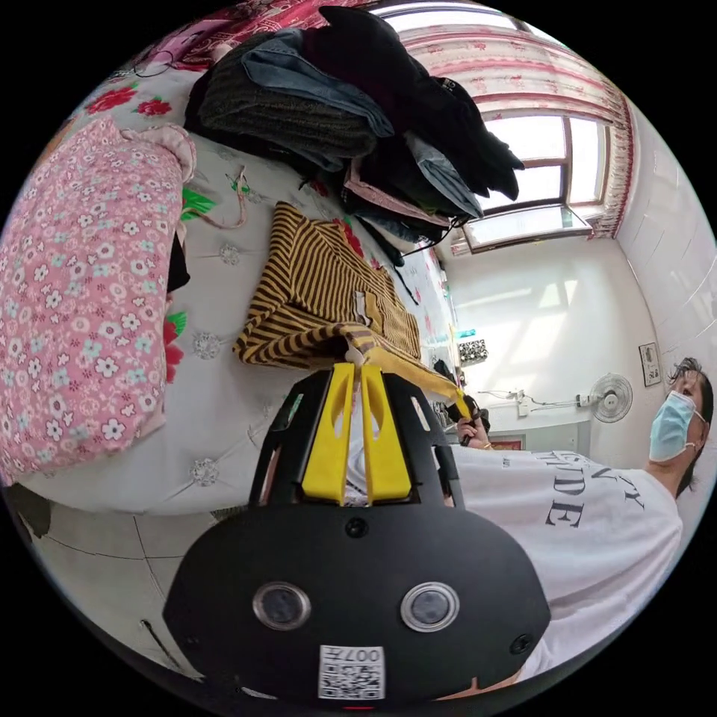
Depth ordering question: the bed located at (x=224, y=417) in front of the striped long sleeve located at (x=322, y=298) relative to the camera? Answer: yes
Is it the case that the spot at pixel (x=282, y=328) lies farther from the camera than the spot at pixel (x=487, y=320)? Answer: no
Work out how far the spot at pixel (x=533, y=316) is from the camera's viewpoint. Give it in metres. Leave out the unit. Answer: 1.874
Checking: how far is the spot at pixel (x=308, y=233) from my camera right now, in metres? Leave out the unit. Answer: 0.355
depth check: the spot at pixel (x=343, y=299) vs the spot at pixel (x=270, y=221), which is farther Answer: spot at pixel (x=343, y=299)
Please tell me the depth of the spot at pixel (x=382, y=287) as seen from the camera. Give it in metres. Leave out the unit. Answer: 0.650
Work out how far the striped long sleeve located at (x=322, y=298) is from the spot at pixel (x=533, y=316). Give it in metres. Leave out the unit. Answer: 2.548
